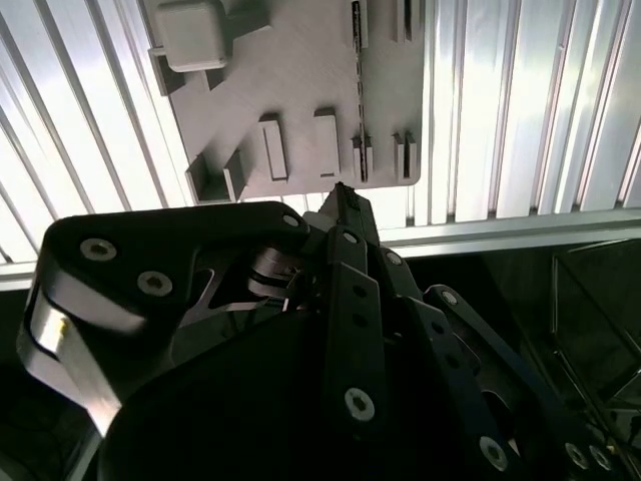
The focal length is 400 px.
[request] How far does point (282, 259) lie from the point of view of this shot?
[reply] 112 millimeters
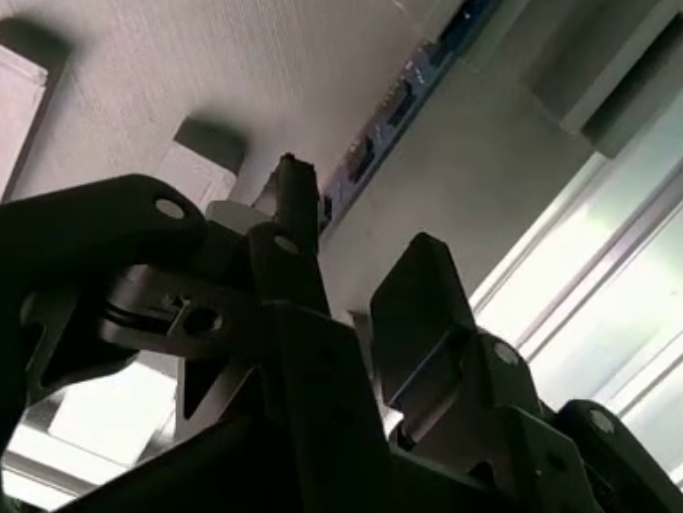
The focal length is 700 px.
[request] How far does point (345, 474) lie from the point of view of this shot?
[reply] 73 millimeters
